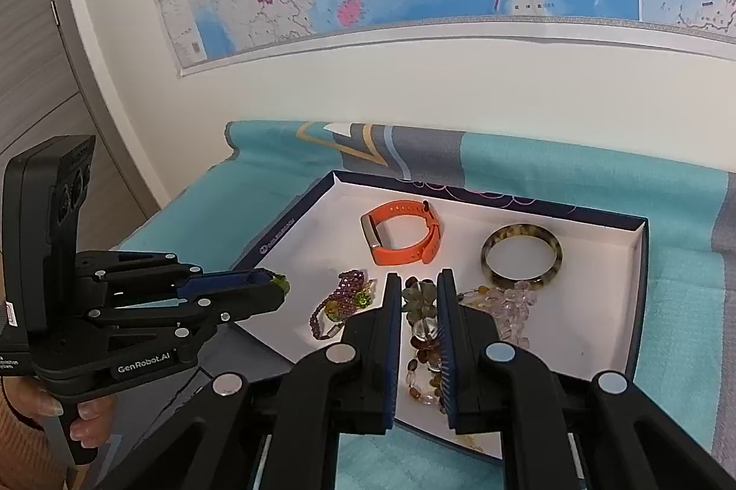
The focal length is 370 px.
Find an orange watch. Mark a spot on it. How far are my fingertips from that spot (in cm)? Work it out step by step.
Where the fingertips would meet: at (420, 294), depth ≈ 12.9 cm
Orange watch: at (425, 251), depth ≈ 27.5 cm
Ahead = object depth − fingertip depth = 27.5 − 12.9 = 14.6 cm
Right of the fingertips ≈ 0.5 cm
Down from the fingertips ≈ 0.7 cm
Straight-line distance = √(ahead² + right² + down²) = √(14.6² + 0.5² + 0.7²) = 14.6 cm
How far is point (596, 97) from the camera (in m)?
0.271
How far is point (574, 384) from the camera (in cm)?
7.1
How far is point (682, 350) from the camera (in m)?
0.171
